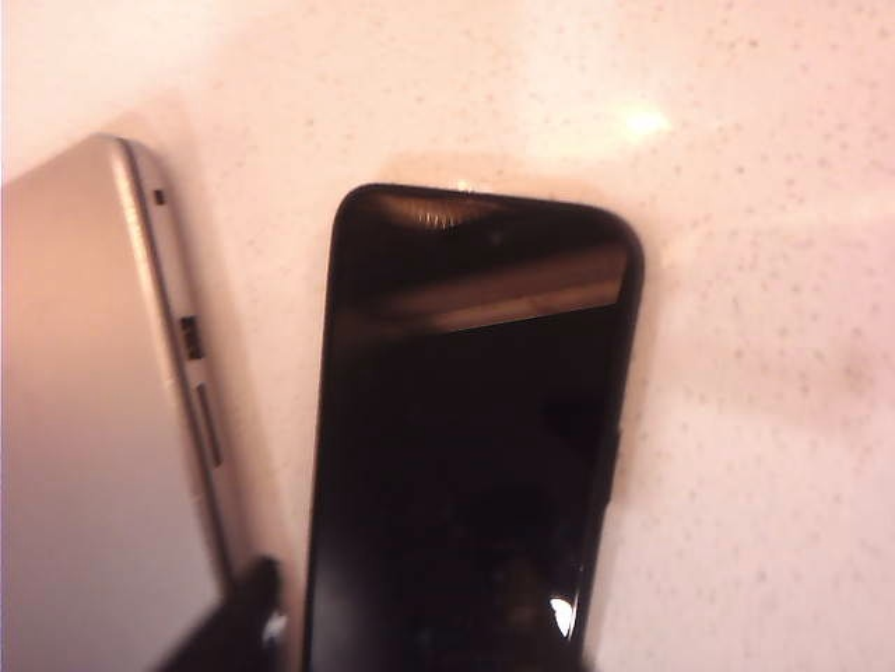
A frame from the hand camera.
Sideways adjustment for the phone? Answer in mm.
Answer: About 11 millimetres to the right.
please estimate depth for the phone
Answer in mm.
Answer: It's 154 millimetres away.
